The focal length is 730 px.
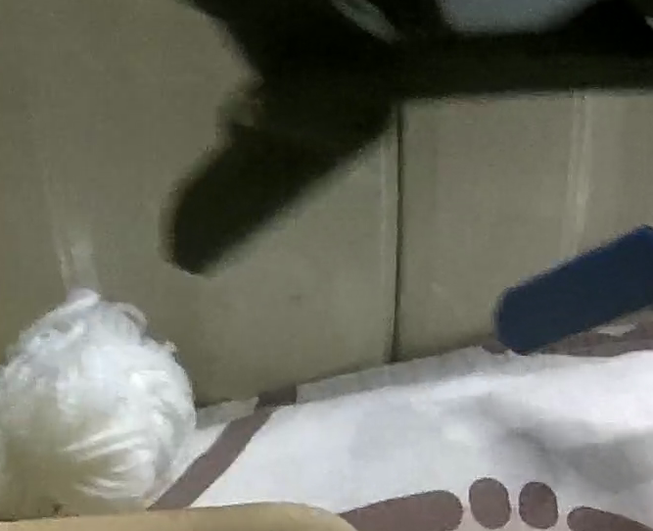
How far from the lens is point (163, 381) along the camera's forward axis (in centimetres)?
17.9

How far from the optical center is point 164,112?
7.38 inches

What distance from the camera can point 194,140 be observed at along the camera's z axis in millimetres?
193

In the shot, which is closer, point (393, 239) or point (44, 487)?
point (44, 487)

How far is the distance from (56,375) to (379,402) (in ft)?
0.311

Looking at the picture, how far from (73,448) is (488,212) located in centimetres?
14.1

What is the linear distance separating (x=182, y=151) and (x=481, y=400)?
0.364ft

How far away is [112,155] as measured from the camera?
0.187 metres

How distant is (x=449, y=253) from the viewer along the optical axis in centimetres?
22.8

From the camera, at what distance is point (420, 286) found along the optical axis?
228 mm

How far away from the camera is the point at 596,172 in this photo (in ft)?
0.764

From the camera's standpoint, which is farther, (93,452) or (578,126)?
(578,126)

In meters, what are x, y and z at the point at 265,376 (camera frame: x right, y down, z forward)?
(-0.018, 0.034, 0.222)

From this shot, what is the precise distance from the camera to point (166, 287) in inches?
8.05

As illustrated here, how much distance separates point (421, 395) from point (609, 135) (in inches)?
4.22

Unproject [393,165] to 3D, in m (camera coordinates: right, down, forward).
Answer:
(0.020, -0.030, 0.213)

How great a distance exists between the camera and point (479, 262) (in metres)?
0.232

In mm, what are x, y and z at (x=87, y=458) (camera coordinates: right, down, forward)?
(-56, 45, 161)

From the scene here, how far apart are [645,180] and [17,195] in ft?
0.661

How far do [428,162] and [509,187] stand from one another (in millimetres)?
29
